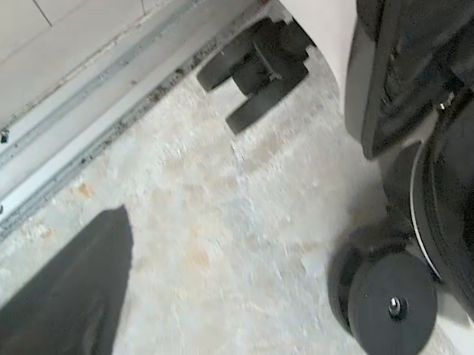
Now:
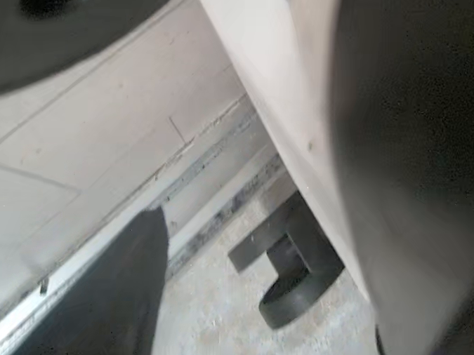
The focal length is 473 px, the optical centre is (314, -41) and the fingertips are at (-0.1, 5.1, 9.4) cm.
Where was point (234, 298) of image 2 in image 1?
[197, 131]
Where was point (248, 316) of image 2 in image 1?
[211, 144]
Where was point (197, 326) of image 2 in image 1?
[163, 154]
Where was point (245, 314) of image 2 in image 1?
[208, 143]
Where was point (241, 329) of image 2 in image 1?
[204, 156]
